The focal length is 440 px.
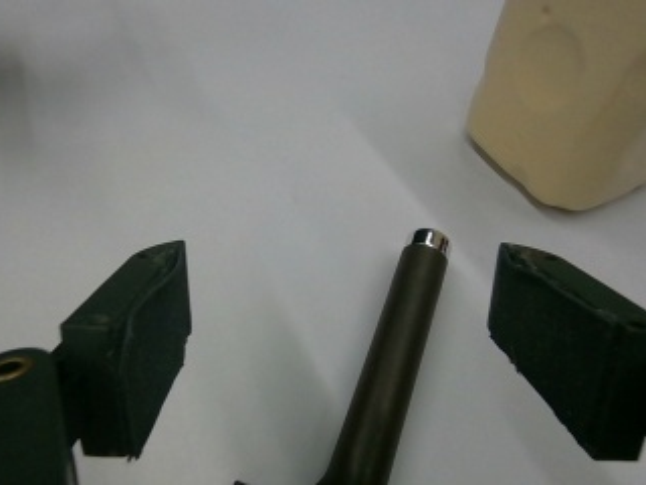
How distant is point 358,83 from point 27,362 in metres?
0.260

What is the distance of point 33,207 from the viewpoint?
8.37 inches

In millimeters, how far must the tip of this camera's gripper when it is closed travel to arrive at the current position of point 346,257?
87

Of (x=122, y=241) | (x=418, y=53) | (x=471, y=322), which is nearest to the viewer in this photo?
(x=471, y=322)

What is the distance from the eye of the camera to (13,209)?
21.2 cm

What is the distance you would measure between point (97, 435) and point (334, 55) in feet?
0.946

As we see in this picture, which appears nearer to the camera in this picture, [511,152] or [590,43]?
[590,43]

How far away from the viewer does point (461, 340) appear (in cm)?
17.6

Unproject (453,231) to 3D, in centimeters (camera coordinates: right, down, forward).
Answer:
(6.1, -0.5, 21.0)

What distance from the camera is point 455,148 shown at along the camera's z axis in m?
0.246

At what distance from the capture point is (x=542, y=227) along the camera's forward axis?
21.3cm

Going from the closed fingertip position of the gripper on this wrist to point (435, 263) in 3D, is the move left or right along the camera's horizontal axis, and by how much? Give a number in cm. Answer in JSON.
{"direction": "right", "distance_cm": 4.0}

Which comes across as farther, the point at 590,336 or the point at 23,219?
the point at 23,219

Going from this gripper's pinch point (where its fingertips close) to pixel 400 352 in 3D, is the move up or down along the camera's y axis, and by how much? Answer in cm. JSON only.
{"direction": "down", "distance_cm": 3.2}

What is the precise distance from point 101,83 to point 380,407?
0.861ft

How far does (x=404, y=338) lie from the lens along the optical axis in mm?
157

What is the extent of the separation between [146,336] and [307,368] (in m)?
0.104

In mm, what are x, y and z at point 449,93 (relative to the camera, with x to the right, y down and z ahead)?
(79, -93, 277)

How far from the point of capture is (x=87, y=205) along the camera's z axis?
21.4 cm

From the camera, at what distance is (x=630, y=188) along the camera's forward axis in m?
0.212

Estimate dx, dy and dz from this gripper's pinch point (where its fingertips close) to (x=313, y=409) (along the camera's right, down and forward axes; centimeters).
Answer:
(-0.7, 5.4, 4.6)

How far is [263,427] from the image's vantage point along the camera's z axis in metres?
0.154

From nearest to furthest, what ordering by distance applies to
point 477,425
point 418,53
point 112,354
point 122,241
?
point 112,354 < point 477,425 < point 122,241 < point 418,53

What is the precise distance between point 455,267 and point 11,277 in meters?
0.197

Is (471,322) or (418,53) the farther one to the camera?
(418,53)

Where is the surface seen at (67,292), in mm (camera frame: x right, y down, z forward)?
(-111, 22, 184)

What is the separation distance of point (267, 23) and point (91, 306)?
1.031ft
